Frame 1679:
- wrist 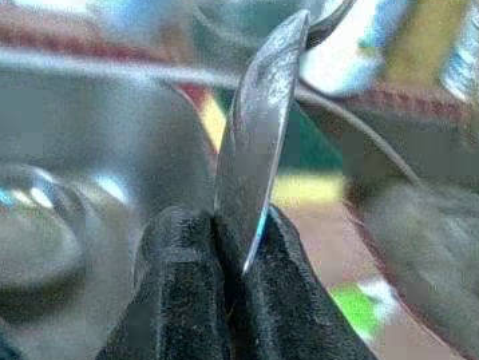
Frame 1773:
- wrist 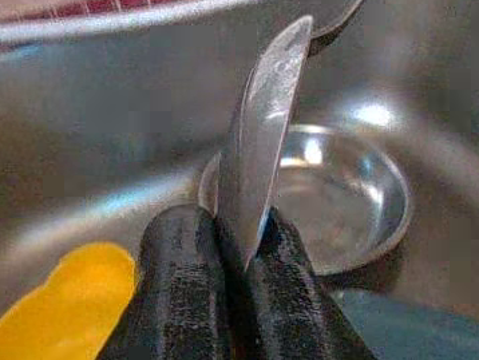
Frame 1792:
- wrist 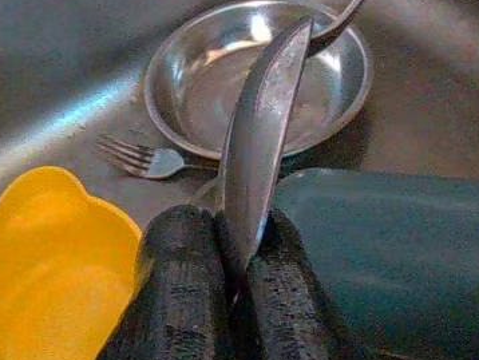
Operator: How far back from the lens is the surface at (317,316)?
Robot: 68 mm
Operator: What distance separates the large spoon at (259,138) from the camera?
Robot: 89 mm
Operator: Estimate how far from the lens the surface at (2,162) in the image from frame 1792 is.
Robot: 321 mm
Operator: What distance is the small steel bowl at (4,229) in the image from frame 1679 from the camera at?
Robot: 448 mm
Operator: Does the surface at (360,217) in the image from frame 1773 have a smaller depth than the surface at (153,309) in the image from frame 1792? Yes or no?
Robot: No
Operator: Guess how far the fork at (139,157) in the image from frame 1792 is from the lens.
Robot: 344 mm
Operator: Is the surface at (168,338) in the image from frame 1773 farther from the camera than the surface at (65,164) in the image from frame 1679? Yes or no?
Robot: No
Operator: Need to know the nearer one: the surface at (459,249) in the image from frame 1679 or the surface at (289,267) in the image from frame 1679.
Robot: The surface at (289,267) in the image from frame 1679
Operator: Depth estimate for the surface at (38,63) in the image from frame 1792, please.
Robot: 320 mm
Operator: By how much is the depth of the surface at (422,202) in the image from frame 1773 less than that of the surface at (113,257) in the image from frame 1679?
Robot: 61 mm
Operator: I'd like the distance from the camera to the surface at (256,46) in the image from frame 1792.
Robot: 379 mm
